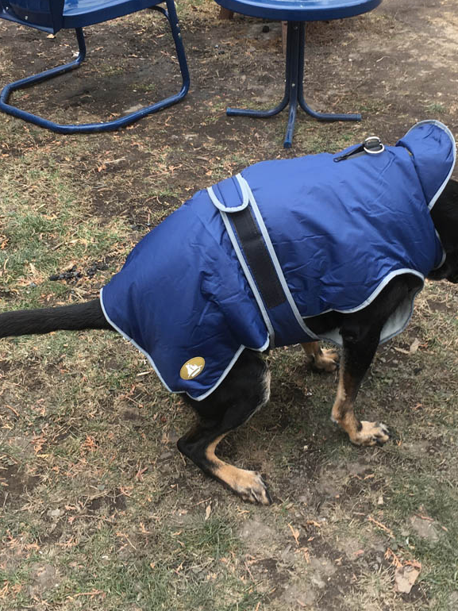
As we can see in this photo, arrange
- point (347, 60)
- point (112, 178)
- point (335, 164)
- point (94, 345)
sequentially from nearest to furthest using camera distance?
point (335, 164) < point (94, 345) < point (112, 178) < point (347, 60)

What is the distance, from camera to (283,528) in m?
2.14

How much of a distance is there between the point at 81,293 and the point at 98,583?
1.29 m

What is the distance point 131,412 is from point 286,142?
2008 mm

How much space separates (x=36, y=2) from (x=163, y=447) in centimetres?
267

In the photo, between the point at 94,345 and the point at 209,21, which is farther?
the point at 209,21

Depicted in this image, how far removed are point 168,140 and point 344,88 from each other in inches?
53.0

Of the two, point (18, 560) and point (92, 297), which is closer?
point (18, 560)

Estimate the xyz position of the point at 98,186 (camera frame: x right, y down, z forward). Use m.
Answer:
(-0.69, -0.64, 3.64)

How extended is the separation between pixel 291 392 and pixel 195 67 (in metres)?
3.11

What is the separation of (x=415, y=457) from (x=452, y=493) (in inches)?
6.5

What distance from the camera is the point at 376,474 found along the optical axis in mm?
2281

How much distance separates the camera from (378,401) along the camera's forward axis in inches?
99.4

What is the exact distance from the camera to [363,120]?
4.17m

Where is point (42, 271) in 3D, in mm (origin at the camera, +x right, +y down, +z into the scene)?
(-833, -153, 3081)

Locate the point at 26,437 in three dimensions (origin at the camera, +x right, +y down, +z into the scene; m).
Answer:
(-0.69, 0.45, 2.41)

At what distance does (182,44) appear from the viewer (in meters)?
4.65

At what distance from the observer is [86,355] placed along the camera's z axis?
107 inches

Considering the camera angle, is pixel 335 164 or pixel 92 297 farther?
pixel 92 297

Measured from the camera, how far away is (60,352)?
2.72m

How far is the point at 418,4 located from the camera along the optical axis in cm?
572

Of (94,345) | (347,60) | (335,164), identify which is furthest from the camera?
(347,60)

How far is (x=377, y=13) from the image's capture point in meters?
5.57
